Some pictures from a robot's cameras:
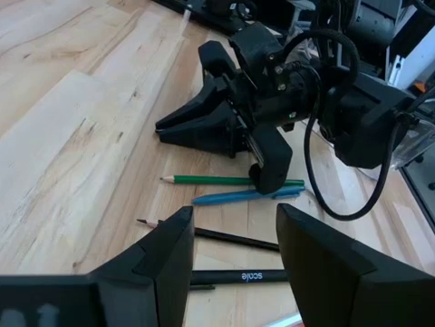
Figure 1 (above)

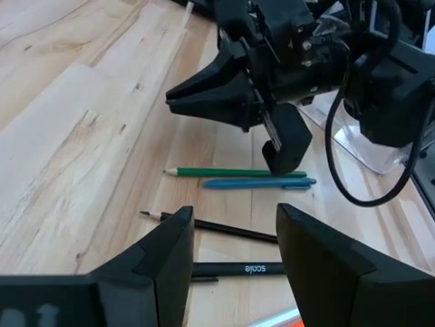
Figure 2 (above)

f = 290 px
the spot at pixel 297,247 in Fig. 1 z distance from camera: 86 millimetres.
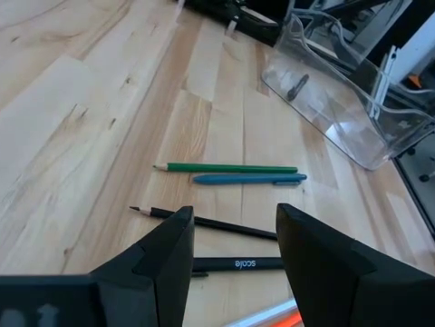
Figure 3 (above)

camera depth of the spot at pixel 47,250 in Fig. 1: 185 millimetres.
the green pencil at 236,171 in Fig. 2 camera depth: 301 millimetres.
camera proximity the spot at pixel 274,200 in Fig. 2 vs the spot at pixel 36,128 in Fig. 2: The spot at pixel 36,128 in Fig. 2.
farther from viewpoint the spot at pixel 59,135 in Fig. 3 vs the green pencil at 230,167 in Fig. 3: The green pencil at 230,167 in Fig. 3.
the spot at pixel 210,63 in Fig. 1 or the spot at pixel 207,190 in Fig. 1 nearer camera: The spot at pixel 207,190 in Fig. 1.
